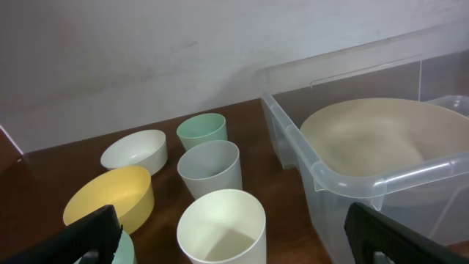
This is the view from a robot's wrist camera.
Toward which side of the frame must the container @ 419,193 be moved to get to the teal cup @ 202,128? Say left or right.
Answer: left
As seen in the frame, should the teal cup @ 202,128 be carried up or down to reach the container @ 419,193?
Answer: down
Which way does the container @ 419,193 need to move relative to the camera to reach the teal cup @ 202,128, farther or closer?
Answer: farther
